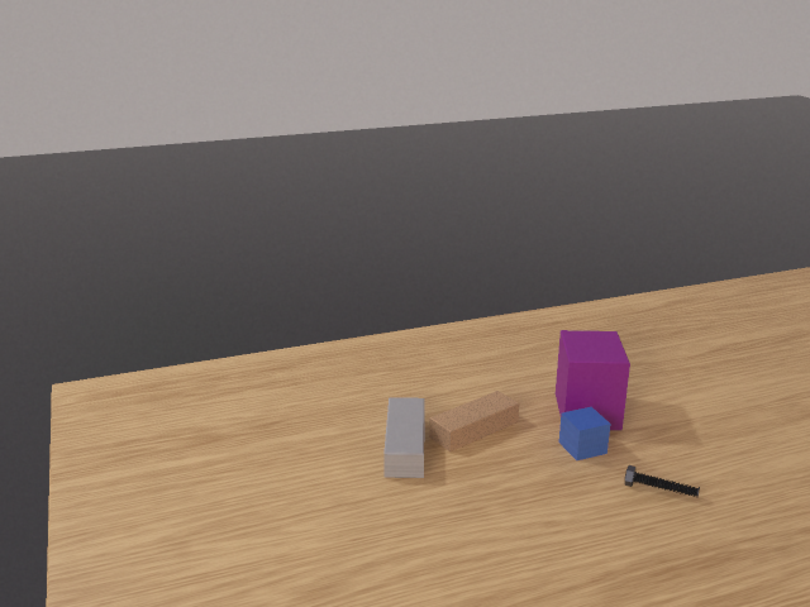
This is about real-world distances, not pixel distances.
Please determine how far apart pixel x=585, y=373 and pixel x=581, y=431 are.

6.0 cm.

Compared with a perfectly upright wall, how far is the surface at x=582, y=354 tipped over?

89 deg.

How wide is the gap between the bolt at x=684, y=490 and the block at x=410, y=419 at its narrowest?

17.3 cm.

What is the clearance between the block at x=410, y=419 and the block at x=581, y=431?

12.6 cm.

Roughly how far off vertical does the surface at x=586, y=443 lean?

0 deg.

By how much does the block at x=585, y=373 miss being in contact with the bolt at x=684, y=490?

7.5 cm.

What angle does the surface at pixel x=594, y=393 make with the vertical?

0 deg.

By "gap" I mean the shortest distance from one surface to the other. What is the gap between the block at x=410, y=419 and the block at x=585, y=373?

13.3 cm.

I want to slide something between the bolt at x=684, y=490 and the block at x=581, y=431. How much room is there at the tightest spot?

3.8 cm.

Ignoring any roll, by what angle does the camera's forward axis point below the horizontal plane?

24 deg.

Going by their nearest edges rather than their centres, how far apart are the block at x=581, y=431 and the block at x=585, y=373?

1.0 cm.

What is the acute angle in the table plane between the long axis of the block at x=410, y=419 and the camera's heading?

2 deg.

